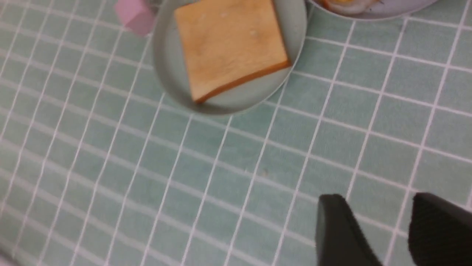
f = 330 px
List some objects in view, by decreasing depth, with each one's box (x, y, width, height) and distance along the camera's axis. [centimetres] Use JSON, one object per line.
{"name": "gray plate", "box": [152, 0, 155, 115], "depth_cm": 41.0}
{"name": "pink block", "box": [115, 0, 40, 36], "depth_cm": 40.4}
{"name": "bread slice", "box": [174, 0, 117, 103], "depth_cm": 37.1}

